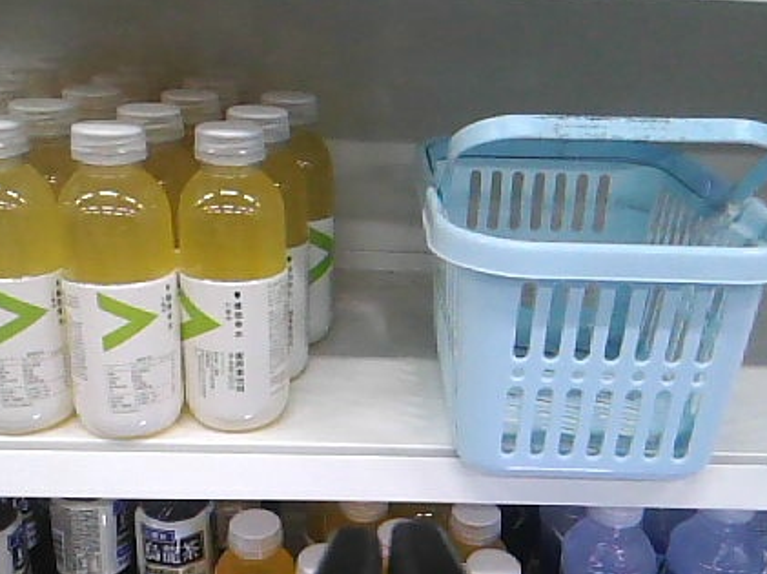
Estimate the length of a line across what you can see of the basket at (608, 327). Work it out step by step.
Actual span ≈ 20.1 cm
Opposite edges: (606, 476), (613, 118)
Apparent span = √((613 - 606)² + (476 - 118)²) = 358 px
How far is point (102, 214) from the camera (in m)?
0.490
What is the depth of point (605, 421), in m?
0.507
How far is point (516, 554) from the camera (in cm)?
80.9
